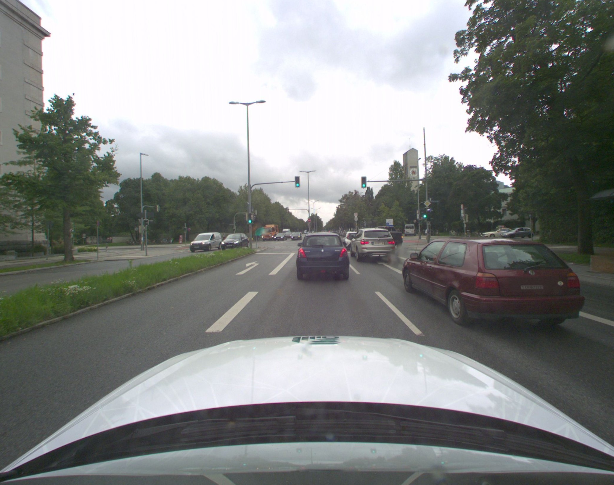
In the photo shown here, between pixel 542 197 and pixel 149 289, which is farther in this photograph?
pixel 542 197

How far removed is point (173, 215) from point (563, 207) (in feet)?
196

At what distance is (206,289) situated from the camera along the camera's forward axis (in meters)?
7.74

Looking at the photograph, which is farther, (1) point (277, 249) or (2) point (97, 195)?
(1) point (277, 249)

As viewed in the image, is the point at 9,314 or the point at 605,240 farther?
the point at 605,240

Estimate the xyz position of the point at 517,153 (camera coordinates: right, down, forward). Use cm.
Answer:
(1055, -439, 1396)

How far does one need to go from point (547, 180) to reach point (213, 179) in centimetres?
6157

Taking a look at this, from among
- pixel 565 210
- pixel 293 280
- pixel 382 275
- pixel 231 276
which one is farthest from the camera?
pixel 565 210

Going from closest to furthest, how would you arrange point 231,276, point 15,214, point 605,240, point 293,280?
point 293,280, point 231,276, point 605,240, point 15,214

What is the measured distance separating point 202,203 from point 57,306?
191 ft

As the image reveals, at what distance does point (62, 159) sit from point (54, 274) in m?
9.83

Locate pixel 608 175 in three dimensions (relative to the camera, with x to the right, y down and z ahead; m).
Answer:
(19.20, -4.22, 17.72)

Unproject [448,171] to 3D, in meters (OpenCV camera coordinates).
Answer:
(29.61, -14.75, 58.99)

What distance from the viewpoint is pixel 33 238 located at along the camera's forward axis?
90.4 ft

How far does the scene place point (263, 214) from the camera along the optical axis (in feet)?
224

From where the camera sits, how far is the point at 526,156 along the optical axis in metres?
12.0

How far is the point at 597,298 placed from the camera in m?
6.14

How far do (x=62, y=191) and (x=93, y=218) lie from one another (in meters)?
57.1

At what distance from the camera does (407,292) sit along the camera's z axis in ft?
23.3

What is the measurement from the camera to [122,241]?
213ft

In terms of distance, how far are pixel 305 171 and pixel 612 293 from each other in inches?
1942

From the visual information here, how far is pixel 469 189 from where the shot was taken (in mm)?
51060

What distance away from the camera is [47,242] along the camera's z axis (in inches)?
1130
